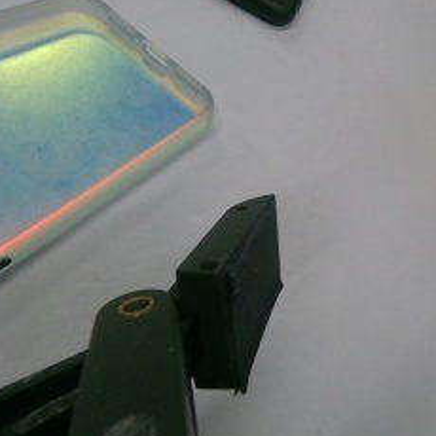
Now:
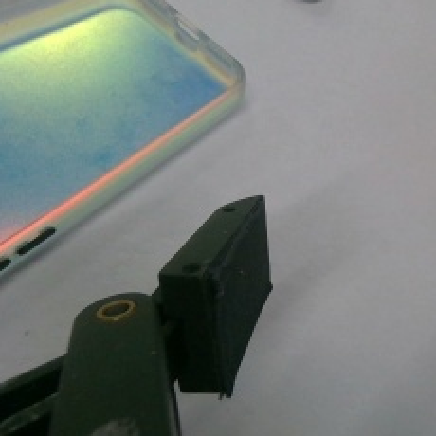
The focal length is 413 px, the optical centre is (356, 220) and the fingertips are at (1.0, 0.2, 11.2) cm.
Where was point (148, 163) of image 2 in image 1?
[113, 190]
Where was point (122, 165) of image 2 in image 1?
[85, 192]
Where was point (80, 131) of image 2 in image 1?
[40, 158]
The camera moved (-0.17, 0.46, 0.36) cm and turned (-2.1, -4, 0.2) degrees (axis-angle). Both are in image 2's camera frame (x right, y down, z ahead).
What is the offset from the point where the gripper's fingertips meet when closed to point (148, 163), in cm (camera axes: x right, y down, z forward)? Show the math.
Match in image 1: (113, 190)
Lens distortion: small
Corrected for the turn = (113, 190) rotated by (2.1, 4, -0.2) degrees = (150, 177)
Parallax in y = 177 - 163 = 14 px
Pixels from centre = 177 - 220 = -43 px
Depth = (focal length * move down - pixels from centre * move ahead) / parallax = (413 * 0.46 - (-43) * 0.36) / 14 = (189.98 - (-15.48)) / 14 = 205.46 / 14 = 14.7 cm
Right of the camera = (x - centre x) * depth / focal length = (148 - 356) * 14.7 / 413 = -7.4 cm
Down from the camera = (y - centre y) * depth / focal length = (163 - 220) * 14.7 / 413 = -2.0 cm
Offset = (right, down, depth) - fingertips = (-7.4, -2.0, 14.7) - (1.0, 0.2, 11.2) = (-8.4, -2.2, 3.5) cm
Between the fingers? no
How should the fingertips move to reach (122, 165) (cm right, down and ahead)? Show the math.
Match in image 1: (85, 192)
Lens distortion: small
Corrected for the turn = (85, 192) rotated by (2.1, 4, -0.2) degrees = (124, 179)
Parallax in y = 179 - 165 = 14 px
Pixels from centre = 179 - 220 = -41 px
Depth = (focal length * move down - pixels from centre * move ahead) / parallax = (413 * 0.46 - (-41) * 0.36) / 14 = (189.98 - (-14.76)) / 14 = 204.74 / 14 = 14.6 cm
Right of the camera = (x - centre x) * depth / focal length = (122 - 356) * 14.6 / 413 = -8.3 cm
Down from the camera = (y - centre y) * depth / focal length = (165 - 220) * 14.6 / 413 = -1.9 cm
Offset = (right, down, depth) - fingertips = (-8.3, -1.9, 14.6) - (1.0, 0.2, 11.2) = (-9.3, -2.1, 3.4) cm
Between the fingers? no
